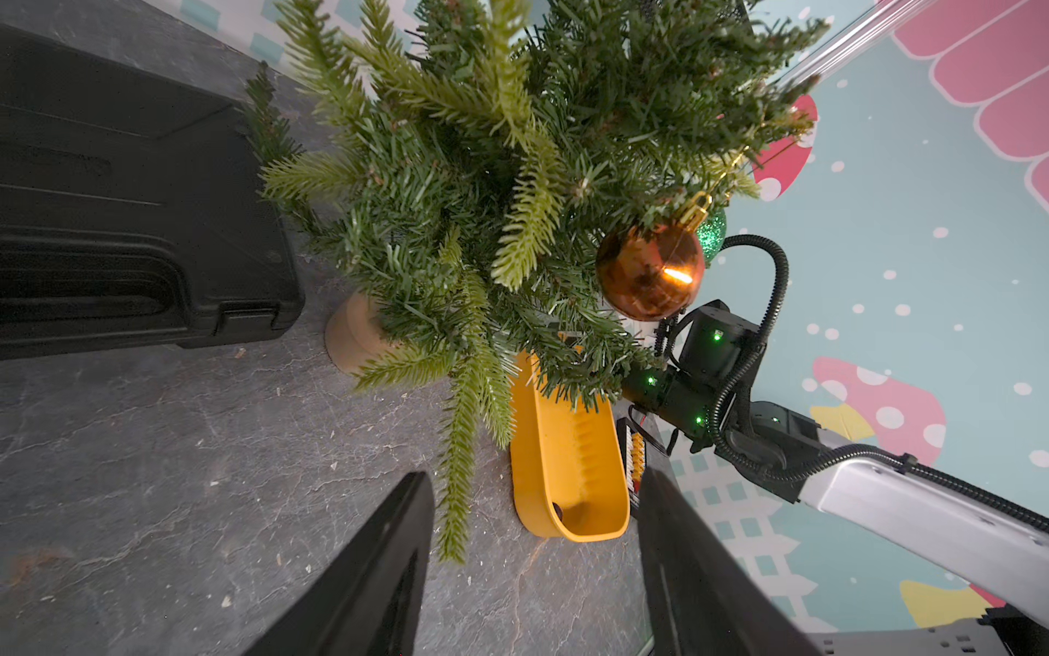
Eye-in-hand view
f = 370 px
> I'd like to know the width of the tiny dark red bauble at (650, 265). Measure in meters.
0.045 meters.
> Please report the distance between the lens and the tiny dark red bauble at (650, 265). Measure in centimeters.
15.5 centimeters.
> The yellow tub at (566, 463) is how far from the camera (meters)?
0.508 meters.
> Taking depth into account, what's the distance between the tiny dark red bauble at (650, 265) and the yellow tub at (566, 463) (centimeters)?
41.0 centimeters.
